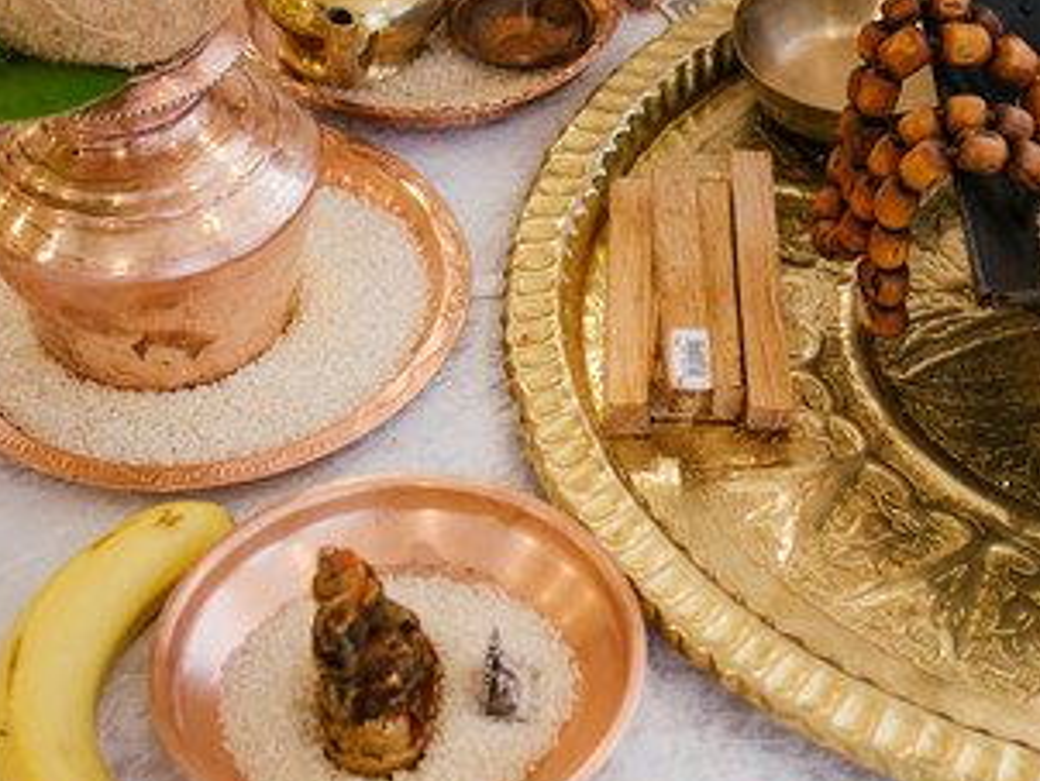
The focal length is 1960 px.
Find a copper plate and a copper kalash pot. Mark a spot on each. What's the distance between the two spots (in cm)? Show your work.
Copper plate: at (80, 469), depth: about 80.4 cm
Copper kalash pot: at (153, 218), depth: about 76.3 cm
Offset across the image: about 10.8 cm
Depth offset = 80.4 - 76.3 = 4.1 cm
Total distance = sqrt(offset across the image^2 + depth offset^2) = sqrt(10.8^2 + 4.1^2) = 11.6 cm
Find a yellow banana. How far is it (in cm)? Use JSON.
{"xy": [70, 696], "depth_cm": 72.0}
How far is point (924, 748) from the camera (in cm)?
72.9
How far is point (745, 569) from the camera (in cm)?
78.6
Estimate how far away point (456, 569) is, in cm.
78.0
